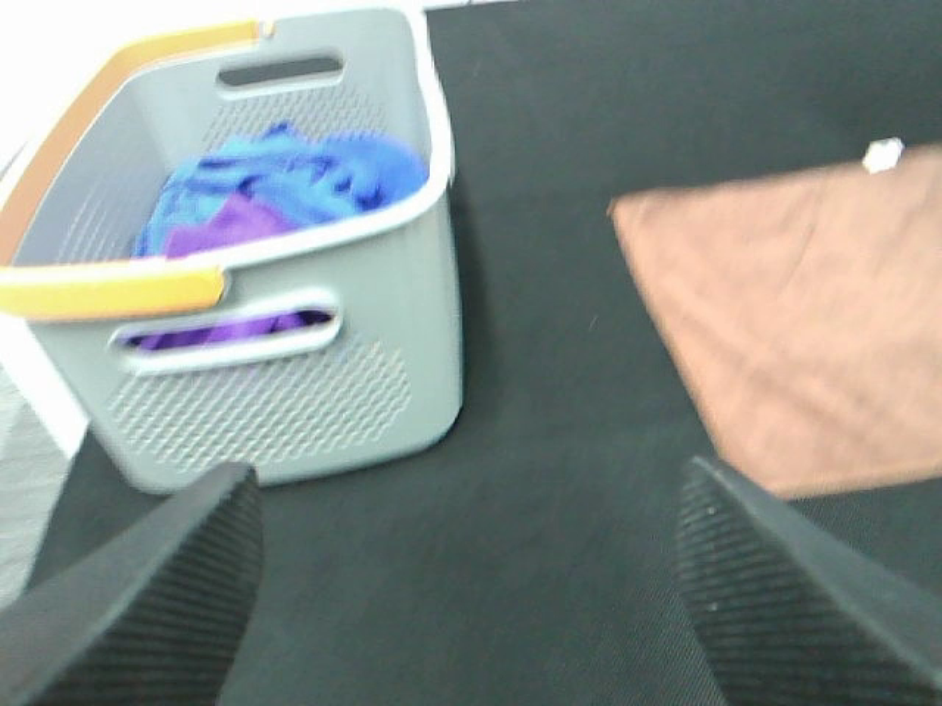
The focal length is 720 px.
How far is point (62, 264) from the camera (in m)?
0.470
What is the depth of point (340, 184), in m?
0.607
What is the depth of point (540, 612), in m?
0.402
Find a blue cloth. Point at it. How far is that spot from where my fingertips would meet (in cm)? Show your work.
Where the fingertips would meet: pixel (467, 511), depth ≈ 12.1 cm
Blue cloth: pixel (328, 180), depth ≈ 60.6 cm
Forward = object depth − fingertip depth = 60.6 − 12.1 = 48.5 cm
Right of the fingertips ≈ -11.6 cm
Down from the fingertips ≈ -14.9 cm
Straight-line distance = √(forward² + right² + down²) = √(48.5² + (-11.6)² + (-14.9)²) = 52.0 cm
